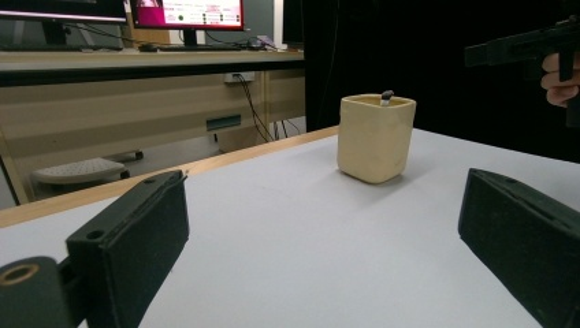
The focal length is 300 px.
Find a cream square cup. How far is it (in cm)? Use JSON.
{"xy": [375, 126], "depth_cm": 37.3}
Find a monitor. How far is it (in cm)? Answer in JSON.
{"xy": [190, 17], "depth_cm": 162.7}
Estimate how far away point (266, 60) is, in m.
1.318
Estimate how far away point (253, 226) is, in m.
0.314
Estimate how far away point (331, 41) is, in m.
1.417
